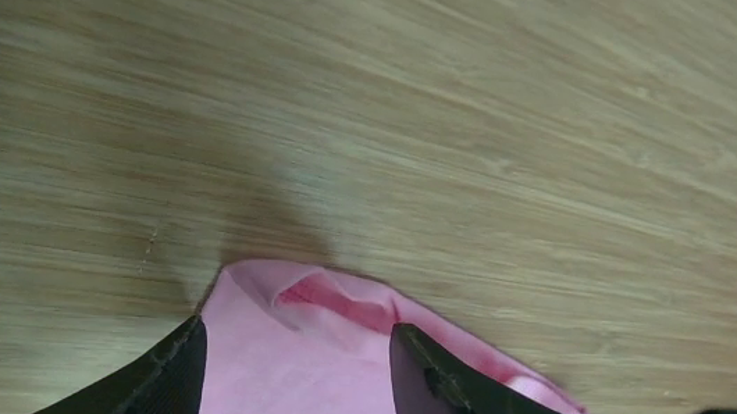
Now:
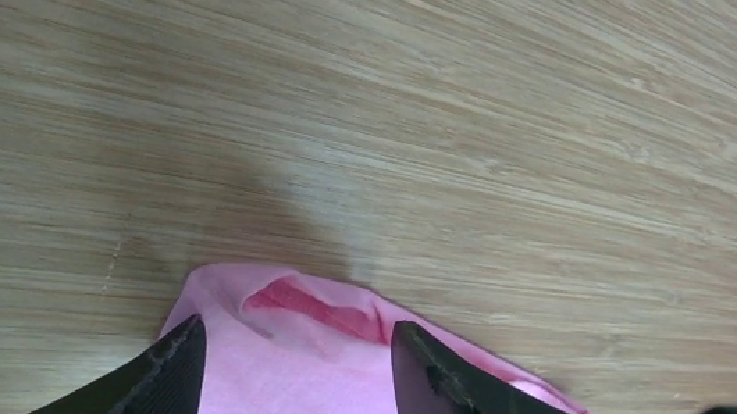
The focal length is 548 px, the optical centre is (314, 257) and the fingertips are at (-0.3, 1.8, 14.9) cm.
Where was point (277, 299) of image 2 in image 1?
[303, 294]
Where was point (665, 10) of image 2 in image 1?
[671, 24]
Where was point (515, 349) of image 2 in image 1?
[517, 343]
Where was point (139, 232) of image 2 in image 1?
[176, 219]
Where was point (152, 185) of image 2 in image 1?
[190, 174]
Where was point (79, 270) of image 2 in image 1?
[118, 253]
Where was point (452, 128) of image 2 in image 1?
[470, 129]
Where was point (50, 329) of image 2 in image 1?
[87, 310]
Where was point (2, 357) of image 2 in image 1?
[39, 335]
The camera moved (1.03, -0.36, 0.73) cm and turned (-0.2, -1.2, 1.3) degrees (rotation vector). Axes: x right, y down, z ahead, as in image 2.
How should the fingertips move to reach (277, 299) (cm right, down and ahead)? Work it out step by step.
Match in image 1: (303, 294)
Lens distortion: small
With the camera's turn undone = (303, 294) rotated by (0.2, 1.2, -1.3) degrees = (315, 292)
Parallax in x = 315 - 277 = 38 px
Pixels from centre = 315 - 314 = 1 px
Depth = (focal length * move right - pixels from centre * move ahead) / parallax = (548 * 1.03 - 1 * 0.73) / 38 = (564.44 - 0.73) / 38 = 563.71 / 38 = 14.8 cm
Right of the camera = (x - centre x) * depth / focal length = (277 - 314) * 14.8 / 548 = -1.0 cm
Down from the camera = (y - centre y) * depth / focal length = (299 - 257) * 14.8 / 548 = 1.1 cm
Offset = (right, down, depth) - fingertips = (-1.0, 1.1, 14.8) - (-0.3, 1.8, 14.9) = (-0.7, -0.7, -0.1) cm
If I closed now, would that point be between the fingertips? yes
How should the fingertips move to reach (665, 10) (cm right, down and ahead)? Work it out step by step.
Match in image 1: (671, 24)
Lens distortion: small
With the camera's turn undone = (671, 24) rotated by (0.2, 1.2, -1.3) degrees = (683, 10)
Parallax in x = 683 - 665 = 18 px
Pixels from centre = 683 - 314 = 369 px
Depth = (focal length * move right - pixels from centre * move ahead) / parallax = (548 * 1.03 - 369 * 0.73) / 18 = (564.44 - 269.37) / 18 = 295.07 / 18 = 16.4 cm
Right of the camera ≈ 10.7 cm
Down from the camera ≈ -7.5 cm
Offset = (right, down, depth) - fingertips = (10.7, -7.5, 16.4) - (-0.3, 1.8, 14.9) = (11.0, -9.3, 1.5) cm
If I closed now, would that point be between the fingertips? no
